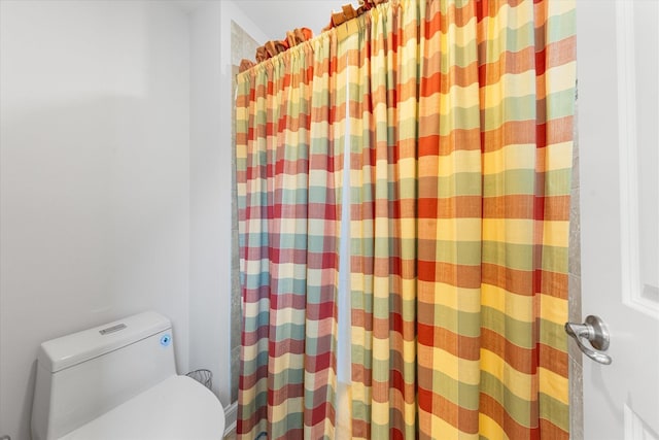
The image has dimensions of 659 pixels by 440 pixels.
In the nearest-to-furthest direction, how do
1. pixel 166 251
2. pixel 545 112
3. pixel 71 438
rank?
pixel 545 112
pixel 71 438
pixel 166 251

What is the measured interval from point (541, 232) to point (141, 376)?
1532 millimetres

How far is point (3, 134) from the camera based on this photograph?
0.79 m

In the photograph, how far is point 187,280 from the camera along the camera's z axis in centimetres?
134

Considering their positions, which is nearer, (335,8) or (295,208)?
(295,208)

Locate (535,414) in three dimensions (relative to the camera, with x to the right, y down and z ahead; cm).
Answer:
(53, 50, 60)

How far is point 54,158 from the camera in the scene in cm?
89

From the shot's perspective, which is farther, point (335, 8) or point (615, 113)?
point (335, 8)

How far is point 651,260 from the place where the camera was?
0.35m

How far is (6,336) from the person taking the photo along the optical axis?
79 cm

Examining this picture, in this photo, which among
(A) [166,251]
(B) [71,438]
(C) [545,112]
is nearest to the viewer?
(C) [545,112]

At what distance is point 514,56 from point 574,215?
1.46ft

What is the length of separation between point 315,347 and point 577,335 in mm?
808

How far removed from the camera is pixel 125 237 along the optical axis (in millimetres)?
1082

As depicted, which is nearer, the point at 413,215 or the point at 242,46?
the point at 413,215

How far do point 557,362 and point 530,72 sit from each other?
73 cm

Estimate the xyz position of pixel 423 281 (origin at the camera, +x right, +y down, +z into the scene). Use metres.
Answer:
(0.30, 0.20, 0.75)

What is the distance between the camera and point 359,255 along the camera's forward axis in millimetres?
859

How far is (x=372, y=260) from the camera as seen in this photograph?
860 mm

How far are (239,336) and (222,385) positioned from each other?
24 centimetres

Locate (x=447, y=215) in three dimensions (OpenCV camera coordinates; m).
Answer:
(0.35, -0.01, 0.69)

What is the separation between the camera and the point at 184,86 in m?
1.33

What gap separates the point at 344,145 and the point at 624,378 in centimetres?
88
